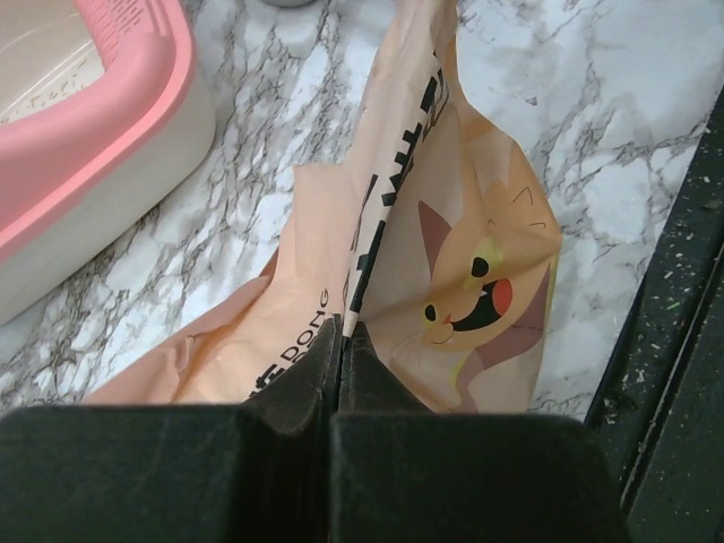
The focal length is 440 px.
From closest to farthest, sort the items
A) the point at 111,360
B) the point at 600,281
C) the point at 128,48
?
1. the point at 600,281
2. the point at 128,48
3. the point at 111,360

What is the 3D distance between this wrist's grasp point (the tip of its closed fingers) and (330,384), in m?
0.057

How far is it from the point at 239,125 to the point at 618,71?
0.980 ft

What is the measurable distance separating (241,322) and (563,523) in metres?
0.160

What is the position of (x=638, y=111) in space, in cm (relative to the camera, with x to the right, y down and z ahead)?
(18.5, -11.2, 29.6)

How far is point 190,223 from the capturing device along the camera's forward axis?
1.226 ft

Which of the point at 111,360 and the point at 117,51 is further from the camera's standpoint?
the point at 111,360

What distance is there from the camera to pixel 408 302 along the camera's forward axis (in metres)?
0.158

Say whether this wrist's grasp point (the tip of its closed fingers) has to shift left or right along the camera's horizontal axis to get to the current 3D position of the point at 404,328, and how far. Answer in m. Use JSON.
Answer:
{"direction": "right", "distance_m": 0.021}

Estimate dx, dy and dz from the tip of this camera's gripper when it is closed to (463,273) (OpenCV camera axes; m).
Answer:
(0.043, -0.020, 0.018)

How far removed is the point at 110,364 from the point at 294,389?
337 millimetres

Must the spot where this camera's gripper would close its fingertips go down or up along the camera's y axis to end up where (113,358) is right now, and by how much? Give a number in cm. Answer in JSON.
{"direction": "down", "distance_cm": 4.8}

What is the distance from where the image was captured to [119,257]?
0.385 metres

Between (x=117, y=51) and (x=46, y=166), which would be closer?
(x=46, y=166)

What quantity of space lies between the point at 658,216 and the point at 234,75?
36.2cm

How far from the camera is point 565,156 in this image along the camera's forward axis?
302 mm

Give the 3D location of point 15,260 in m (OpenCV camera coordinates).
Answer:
(-0.258, -0.012, 0.323)

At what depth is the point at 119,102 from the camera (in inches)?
11.36

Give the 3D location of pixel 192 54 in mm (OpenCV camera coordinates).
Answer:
(-120, -155, 306)

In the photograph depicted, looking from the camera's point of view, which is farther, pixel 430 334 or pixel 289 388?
pixel 430 334

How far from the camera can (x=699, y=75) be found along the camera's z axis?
29.2 cm

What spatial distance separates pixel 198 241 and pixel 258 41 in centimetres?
19.7

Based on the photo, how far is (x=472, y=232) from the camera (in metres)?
0.165

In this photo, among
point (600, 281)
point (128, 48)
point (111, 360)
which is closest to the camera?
point (600, 281)

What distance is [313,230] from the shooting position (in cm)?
17.5

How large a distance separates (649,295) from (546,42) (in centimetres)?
19.9

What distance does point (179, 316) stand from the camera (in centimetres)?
35.3
